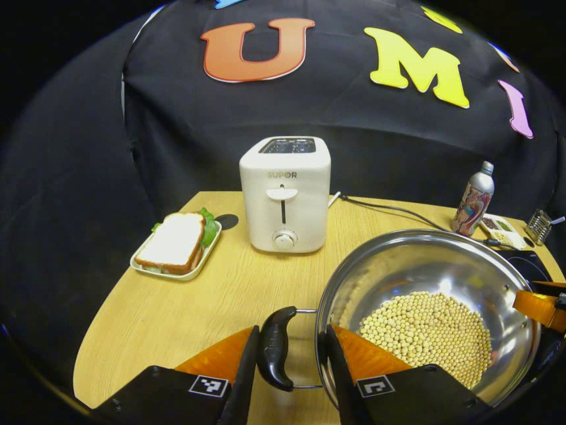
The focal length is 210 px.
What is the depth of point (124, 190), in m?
0.408
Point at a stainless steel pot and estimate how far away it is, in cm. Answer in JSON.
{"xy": [412, 260], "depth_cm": 22.3}
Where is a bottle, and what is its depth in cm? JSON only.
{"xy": [473, 211], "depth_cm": 30.3}
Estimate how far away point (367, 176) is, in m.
0.534
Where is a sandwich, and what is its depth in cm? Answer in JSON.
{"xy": [170, 253], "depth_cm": 25.8}
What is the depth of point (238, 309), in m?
0.234
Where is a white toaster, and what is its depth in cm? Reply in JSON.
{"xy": [283, 166], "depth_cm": 22.7}
